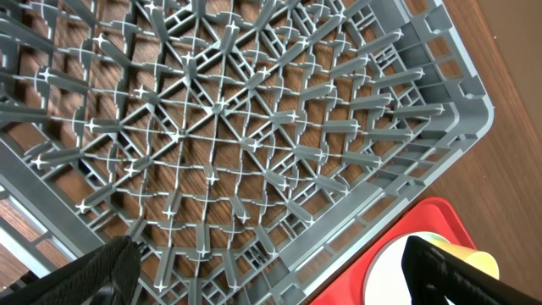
Please say distance from gripper finger tip until the yellow cup at (478, 258).
A: 222 mm B: 403 mm
B

